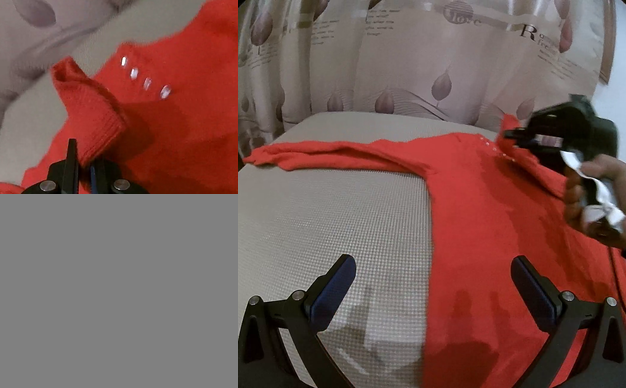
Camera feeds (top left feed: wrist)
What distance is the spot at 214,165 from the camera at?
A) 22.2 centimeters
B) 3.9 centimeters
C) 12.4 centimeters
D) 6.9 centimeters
C)
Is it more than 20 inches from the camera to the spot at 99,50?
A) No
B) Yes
A)
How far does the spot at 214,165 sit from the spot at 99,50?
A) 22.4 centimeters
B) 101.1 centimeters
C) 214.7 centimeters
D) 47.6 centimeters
A)
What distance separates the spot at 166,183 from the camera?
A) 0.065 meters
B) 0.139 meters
B)
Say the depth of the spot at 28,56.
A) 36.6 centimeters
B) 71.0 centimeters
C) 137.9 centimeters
A)
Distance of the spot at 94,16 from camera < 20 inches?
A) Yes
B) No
A)
